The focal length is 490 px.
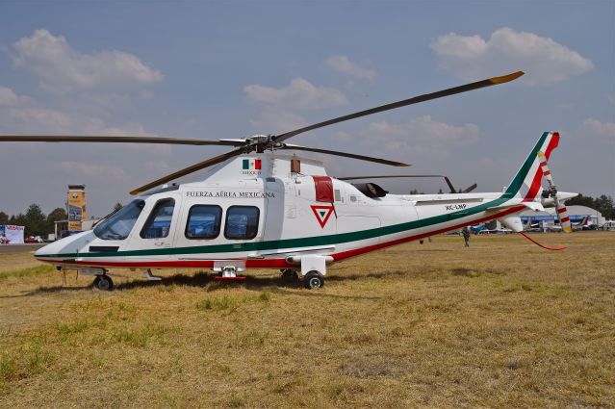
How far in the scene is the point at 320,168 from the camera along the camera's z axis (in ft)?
40.4

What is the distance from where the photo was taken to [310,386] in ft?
13.7

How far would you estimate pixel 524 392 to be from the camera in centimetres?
402

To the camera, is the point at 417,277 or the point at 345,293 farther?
the point at 417,277

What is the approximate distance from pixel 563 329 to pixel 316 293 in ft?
16.3

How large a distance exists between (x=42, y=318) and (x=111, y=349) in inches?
106

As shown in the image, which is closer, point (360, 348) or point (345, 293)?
point (360, 348)

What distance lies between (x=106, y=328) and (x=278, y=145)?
20.2 ft

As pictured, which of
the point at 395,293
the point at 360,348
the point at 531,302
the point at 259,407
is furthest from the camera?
the point at 395,293

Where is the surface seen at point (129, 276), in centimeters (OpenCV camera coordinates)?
(-482, 195, 1339)

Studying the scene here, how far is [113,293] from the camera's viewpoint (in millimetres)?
10311

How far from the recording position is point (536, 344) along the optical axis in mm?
5538

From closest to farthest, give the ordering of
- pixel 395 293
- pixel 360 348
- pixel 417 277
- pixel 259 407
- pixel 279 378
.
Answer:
pixel 259 407, pixel 279 378, pixel 360 348, pixel 395 293, pixel 417 277

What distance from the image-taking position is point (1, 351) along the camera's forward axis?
209 inches

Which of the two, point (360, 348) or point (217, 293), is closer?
point (360, 348)

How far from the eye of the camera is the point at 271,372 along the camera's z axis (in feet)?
15.2

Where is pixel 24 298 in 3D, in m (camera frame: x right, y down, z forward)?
(-5.51, 1.84, 9.63)

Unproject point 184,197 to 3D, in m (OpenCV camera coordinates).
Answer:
(-2.79, -0.15, 11.19)

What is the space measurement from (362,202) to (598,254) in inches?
461

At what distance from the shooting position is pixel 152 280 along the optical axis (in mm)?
11795

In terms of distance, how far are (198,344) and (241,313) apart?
2.04 m

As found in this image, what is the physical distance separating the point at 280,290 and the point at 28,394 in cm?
695

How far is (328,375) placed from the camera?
4.52 m
